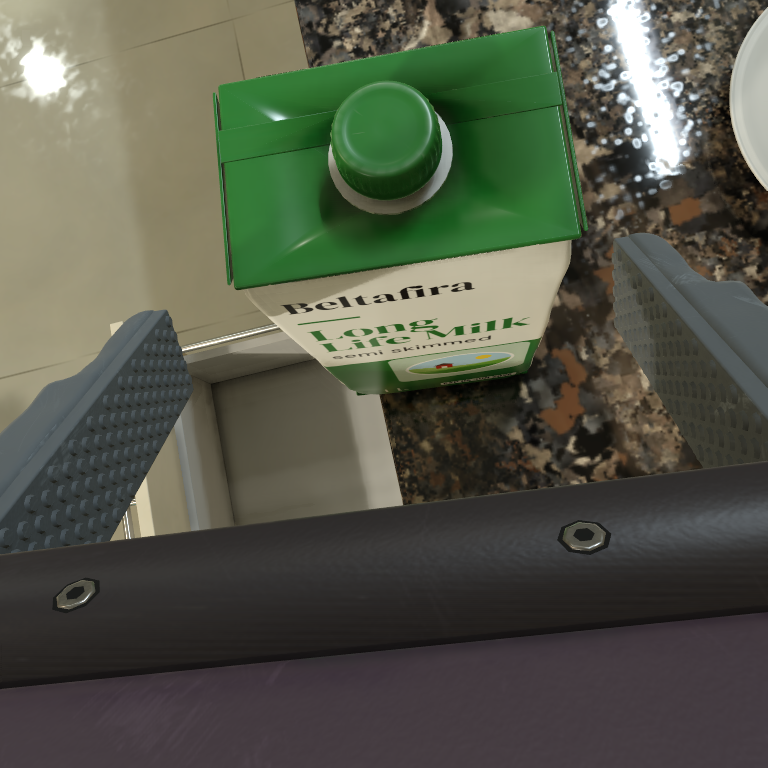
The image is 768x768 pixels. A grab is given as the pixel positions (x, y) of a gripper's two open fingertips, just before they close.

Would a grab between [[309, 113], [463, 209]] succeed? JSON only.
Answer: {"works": true}

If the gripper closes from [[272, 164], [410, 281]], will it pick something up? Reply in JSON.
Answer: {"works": false, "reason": "slips"}

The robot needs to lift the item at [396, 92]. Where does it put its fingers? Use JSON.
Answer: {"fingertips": [[294, 181], [485, 126]]}

